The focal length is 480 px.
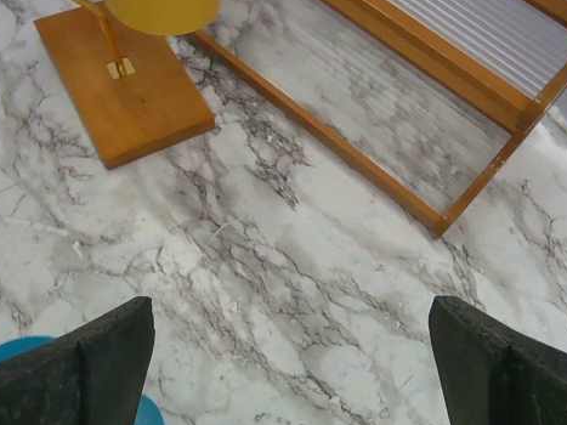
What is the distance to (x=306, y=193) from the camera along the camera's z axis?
0.497 meters

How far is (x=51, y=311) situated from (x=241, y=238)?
0.587 ft

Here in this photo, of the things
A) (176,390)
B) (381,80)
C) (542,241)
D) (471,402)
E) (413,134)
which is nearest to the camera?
(471,402)

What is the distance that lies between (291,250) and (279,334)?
8.3cm

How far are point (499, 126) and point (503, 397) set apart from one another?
1.720 feet

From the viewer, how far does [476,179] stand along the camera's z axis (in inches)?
18.42

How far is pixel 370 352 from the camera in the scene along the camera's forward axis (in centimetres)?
42.0

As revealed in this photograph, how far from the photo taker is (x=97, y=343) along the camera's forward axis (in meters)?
0.109

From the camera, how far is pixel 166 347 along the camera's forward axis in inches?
16.33

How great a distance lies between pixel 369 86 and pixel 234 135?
6.83 inches

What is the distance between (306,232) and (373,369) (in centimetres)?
14.6

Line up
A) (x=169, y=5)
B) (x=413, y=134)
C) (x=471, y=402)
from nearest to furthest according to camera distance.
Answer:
(x=471, y=402), (x=169, y=5), (x=413, y=134)

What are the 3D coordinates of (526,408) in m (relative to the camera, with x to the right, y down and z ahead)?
(0.044, 0.035, 0.081)

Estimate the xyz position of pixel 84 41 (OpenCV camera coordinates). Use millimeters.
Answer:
(-218, -187, 552)

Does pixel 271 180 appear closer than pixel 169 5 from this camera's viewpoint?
No

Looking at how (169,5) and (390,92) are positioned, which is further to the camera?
(390,92)

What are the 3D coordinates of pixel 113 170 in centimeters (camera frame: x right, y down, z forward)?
(-17.1, -4.2, 49.9)

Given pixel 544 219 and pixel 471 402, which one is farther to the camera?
pixel 544 219

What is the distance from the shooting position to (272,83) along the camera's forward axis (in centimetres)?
56.6

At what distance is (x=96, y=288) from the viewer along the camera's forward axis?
43.8 cm

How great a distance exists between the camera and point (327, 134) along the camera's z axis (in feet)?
1.675

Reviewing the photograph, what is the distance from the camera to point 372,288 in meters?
0.450

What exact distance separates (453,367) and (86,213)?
0.425 meters
